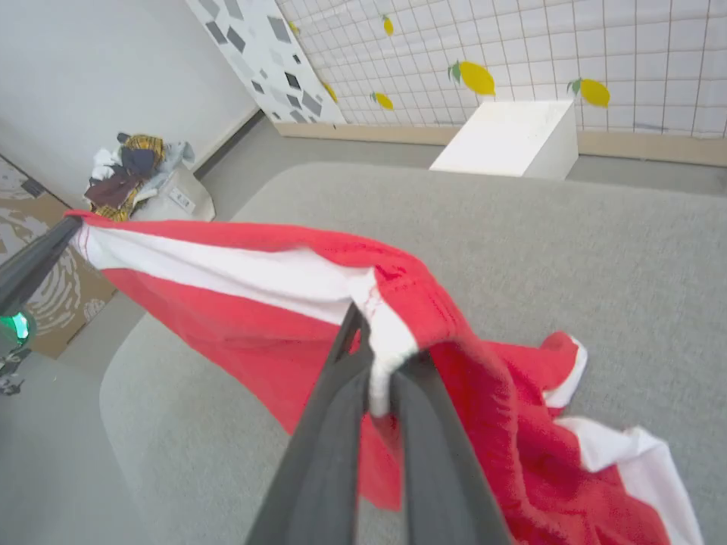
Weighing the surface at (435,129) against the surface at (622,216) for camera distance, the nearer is the surface at (622,216).
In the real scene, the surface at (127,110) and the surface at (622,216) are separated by 182.7 cm, point to point.
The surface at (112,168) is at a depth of 121.0 cm.
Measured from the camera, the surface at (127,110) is 153.1 cm away.
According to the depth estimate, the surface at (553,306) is 27.1 cm from the camera.
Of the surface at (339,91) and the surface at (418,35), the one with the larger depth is the surface at (339,91).
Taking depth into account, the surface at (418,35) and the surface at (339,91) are 37.5 cm apart.
